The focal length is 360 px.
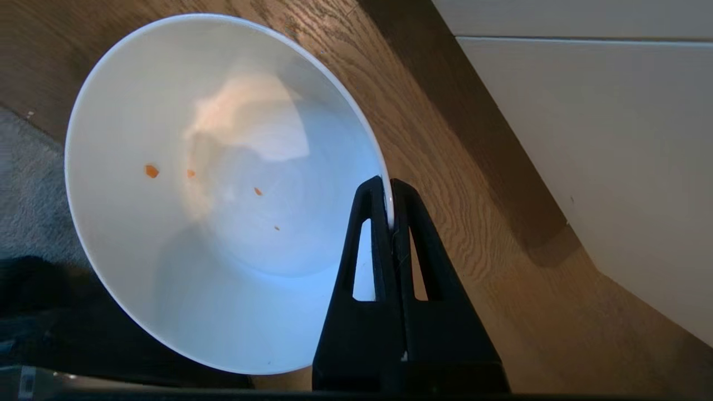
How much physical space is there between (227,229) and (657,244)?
0.488 meters

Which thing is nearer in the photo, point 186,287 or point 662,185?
point 186,287

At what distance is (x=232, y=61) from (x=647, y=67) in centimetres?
28.0

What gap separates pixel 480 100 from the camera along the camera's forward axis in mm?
615

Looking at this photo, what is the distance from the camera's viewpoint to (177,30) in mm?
112

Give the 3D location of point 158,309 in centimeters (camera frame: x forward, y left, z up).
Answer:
(15.4, 8.5, -4.5)

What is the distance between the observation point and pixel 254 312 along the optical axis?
0.560 feet

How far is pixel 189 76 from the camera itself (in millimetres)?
134

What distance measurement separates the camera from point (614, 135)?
13.38 inches

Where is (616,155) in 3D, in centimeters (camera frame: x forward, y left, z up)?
(35.9, -25.9, 5.0)

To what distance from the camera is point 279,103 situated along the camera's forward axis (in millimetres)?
150

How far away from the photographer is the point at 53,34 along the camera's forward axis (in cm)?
42.6

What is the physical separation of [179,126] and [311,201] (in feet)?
0.211

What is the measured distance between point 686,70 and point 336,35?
0.401 metres

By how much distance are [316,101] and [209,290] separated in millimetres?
101

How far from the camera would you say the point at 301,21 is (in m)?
0.493

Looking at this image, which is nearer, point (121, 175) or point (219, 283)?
point (121, 175)

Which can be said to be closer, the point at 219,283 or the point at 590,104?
the point at 219,283

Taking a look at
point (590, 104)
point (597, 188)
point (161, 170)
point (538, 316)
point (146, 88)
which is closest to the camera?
point (146, 88)

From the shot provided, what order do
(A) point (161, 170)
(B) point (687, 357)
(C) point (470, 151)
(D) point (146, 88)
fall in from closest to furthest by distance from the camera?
(D) point (146, 88) → (A) point (161, 170) → (C) point (470, 151) → (B) point (687, 357)

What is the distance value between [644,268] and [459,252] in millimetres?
304

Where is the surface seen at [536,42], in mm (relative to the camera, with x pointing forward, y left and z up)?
(328, -163, 149)

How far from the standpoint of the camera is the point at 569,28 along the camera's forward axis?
0.926ft
